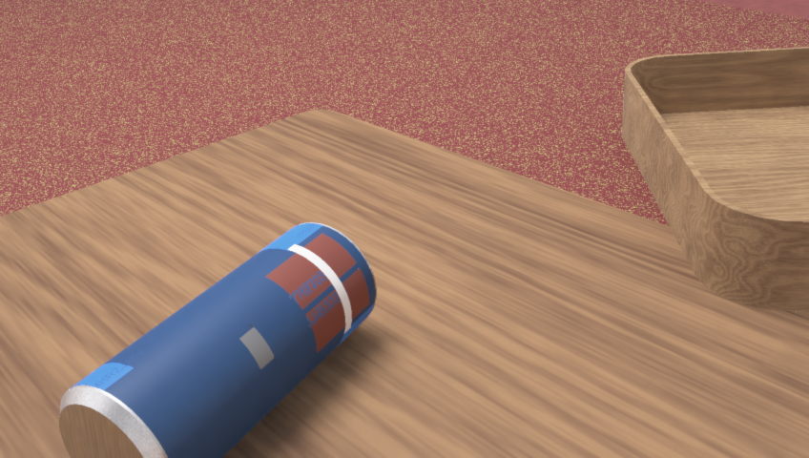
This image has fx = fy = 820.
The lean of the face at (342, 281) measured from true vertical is 31°.
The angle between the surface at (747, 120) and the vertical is 90°.
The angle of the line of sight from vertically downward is 62°.
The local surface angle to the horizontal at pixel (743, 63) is 90°.
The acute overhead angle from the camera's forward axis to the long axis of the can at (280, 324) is 32°.
